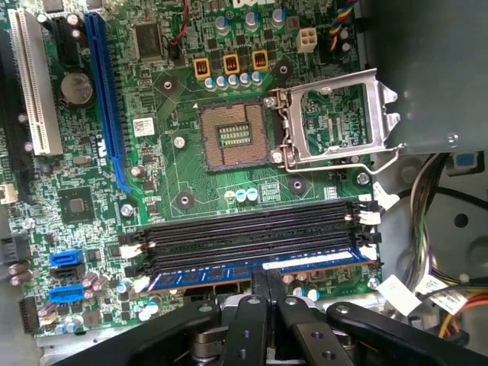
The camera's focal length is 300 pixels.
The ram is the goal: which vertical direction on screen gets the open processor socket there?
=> Down
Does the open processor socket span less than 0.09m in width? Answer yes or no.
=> Yes
